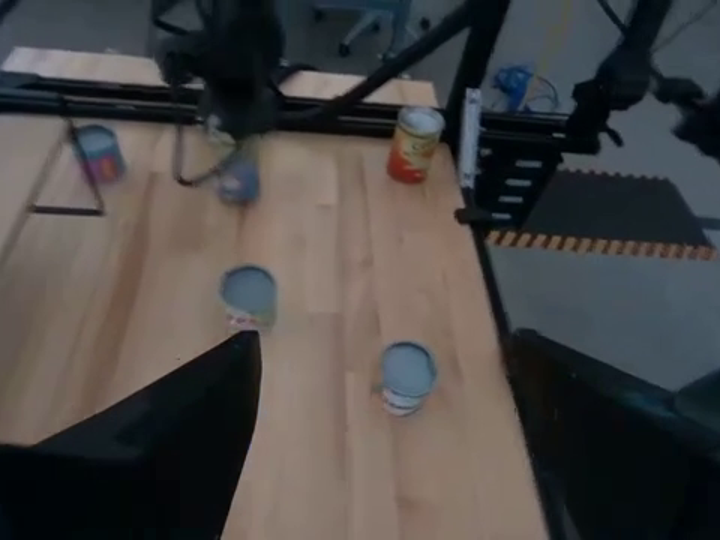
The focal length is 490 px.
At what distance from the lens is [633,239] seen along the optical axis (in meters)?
2.04

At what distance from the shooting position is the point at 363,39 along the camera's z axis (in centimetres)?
275.7

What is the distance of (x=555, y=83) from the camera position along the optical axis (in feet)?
8.92

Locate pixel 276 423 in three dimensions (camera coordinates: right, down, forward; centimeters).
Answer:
(-8.9, 16.4, 51.3)

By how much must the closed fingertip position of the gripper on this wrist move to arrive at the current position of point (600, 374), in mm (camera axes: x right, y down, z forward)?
(33, -2, -26)

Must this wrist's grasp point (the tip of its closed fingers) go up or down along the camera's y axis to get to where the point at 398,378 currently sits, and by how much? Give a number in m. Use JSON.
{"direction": "down", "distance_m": 0.093}

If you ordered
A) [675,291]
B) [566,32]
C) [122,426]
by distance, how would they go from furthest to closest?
[566,32] → [675,291] → [122,426]

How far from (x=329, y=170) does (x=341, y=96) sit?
0.12 metres

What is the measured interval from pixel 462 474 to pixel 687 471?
1.613ft

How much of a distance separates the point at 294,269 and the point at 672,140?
2.73 m

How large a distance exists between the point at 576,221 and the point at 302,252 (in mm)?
1733

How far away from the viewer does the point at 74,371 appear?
1.688ft

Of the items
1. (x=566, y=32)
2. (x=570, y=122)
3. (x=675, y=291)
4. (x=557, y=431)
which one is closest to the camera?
(x=557, y=431)

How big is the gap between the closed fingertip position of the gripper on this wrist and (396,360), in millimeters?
416

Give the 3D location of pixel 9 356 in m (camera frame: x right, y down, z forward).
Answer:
(-0.380, 0.094, 0.514)

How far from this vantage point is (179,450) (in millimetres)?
64

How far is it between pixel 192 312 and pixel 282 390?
148 mm

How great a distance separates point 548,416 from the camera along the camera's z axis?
9.3 centimetres

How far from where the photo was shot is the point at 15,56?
32.53 inches

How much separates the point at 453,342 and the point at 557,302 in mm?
1373

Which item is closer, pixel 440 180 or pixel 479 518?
pixel 479 518

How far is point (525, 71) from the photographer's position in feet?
8.80

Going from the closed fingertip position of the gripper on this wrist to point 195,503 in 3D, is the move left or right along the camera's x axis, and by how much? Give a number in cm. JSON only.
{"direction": "left", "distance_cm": 3.2}

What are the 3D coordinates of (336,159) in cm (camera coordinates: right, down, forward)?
(-3.8, -17.8, 78.7)

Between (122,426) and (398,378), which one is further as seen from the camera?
(398,378)

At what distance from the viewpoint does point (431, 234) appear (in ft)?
2.35

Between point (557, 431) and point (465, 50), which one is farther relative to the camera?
point (465, 50)
